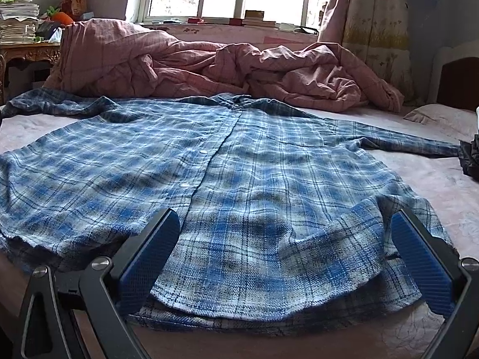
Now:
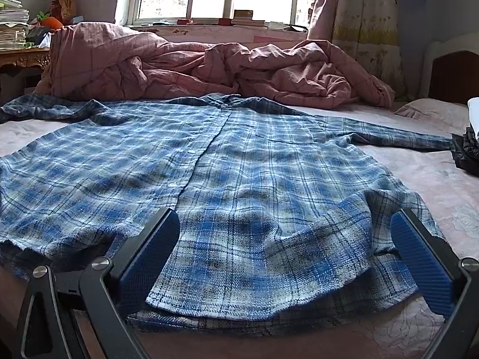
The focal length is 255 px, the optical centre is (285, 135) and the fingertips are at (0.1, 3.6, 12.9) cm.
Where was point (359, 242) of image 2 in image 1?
[372, 246]
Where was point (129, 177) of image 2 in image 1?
[141, 175]
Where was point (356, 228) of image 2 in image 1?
[369, 232]
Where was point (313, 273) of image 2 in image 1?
[326, 275]
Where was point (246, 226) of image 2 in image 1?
[260, 228]
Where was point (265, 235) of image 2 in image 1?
[279, 237]
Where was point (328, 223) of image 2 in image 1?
[342, 227]
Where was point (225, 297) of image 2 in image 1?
[240, 298]
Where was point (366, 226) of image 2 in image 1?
[379, 230]
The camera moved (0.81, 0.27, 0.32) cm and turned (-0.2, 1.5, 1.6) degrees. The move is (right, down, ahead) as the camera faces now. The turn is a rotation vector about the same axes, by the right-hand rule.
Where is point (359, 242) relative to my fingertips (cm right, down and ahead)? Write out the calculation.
Match in image 1: (372, 246)
Lens distortion: too large to triangulate
Estimated depth ~ 15.8 cm
Right of the camera ~ 5.1 cm
Down from the camera ~ 7.3 cm
Offset = (right, down, depth) - fingertips = (5.1, 7.3, 15.8) - (0.1, 3.6, 12.9) = (5.0, 3.7, 2.9) cm
Between the fingers? no
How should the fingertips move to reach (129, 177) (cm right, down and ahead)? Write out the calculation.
Match in image 1: (141, 175)
Lens distortion: too large to triangulate
Estimated depth ~ 26.0 cm
Right of the camera ~ -18.5 cm
Down from the camera ~ 4.9 cm
Offset = (right, down, depth) - fingertips = (-18.5, 4.9, 26.0) - (0.1, 3.6, 12.9) = (-18.6, 1.3, 13.1) cm
Between the fingers? no
